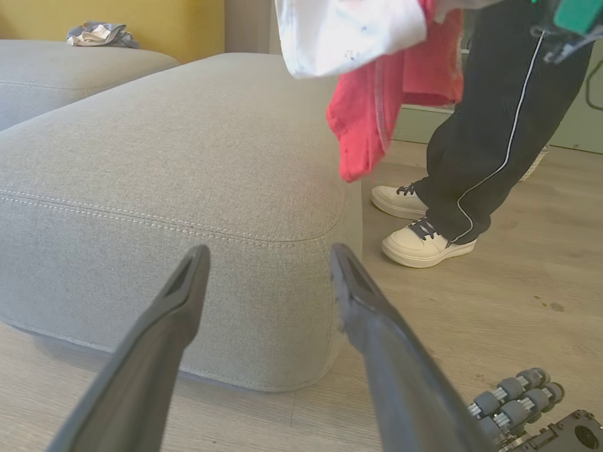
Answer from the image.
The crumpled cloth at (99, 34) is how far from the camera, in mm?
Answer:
866
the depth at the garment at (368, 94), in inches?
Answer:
11.0
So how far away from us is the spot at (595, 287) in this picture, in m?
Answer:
0.844
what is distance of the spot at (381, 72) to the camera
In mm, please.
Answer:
250
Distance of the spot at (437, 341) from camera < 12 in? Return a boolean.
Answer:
False
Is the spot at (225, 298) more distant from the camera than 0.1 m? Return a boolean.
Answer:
True
